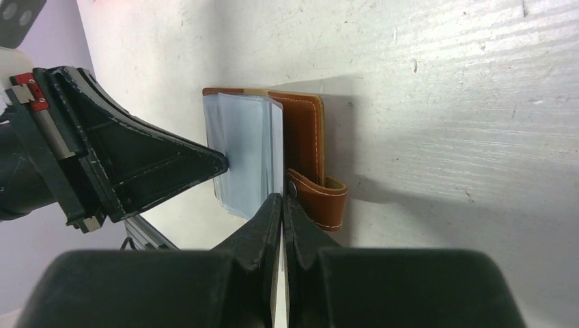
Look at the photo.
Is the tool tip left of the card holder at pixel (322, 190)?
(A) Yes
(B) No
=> A
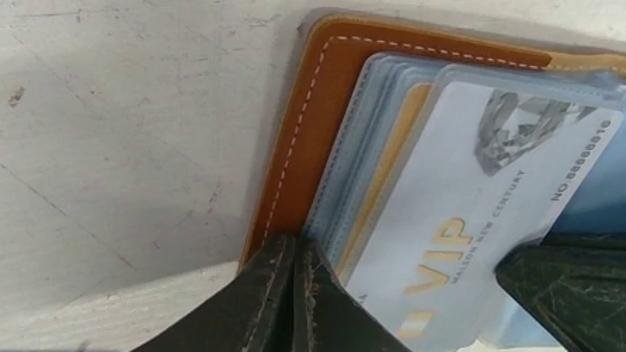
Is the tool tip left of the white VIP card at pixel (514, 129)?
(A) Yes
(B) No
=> A
